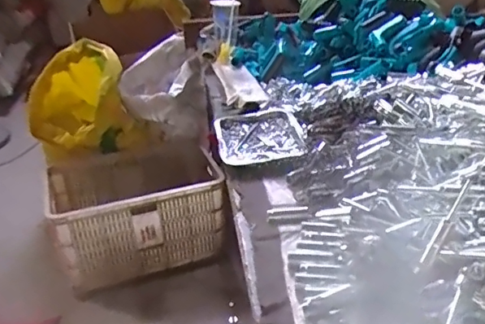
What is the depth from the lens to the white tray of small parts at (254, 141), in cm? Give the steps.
Edges: (217, 145), (303, 130)
Actual span across the view ~ 19.7 cm
Apparent span = sqrt((303 - 217)**2 + (145 - 130)**2) = 87 px
Focal length ~ 490 px
Depth = focal length * actual span / apparent span = 490 * 19.7 / 87 = 111.0 cm
